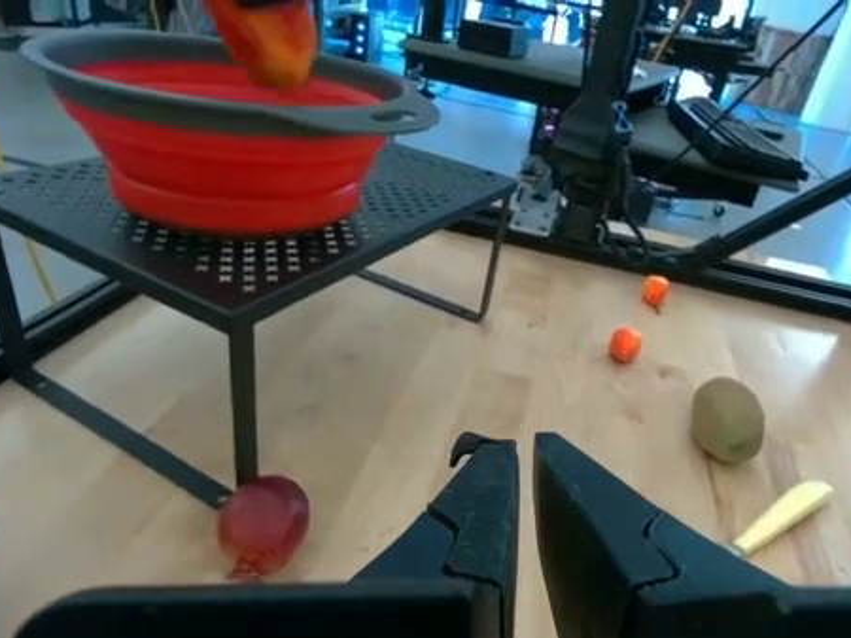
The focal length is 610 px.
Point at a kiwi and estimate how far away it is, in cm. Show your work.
Location: (727, 413)
Edge pixels: (728, 377), (728, 462)
Size in the image = 462 - 377 = 85 px
True size ≈ 6.7 cm
Distance = focal length × true size / size in the image = 610 × 6.7 / 85 = 48.1 cm
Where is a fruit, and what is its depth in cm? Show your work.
Location: (263, 512)
Edge pixels: (218, 540), (308, 512)
Size in the image = √((308 - 218)² + (540 - 512)²) = 94 px
True size ≈ 4.5 cm
Distance = focal length × true size / size in the image = 610 × 4.5 / 94 = 29.2 cm
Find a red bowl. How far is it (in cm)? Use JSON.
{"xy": [208, 180], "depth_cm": 29.4}
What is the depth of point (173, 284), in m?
0.288
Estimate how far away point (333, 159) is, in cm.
30.7
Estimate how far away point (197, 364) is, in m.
0.465
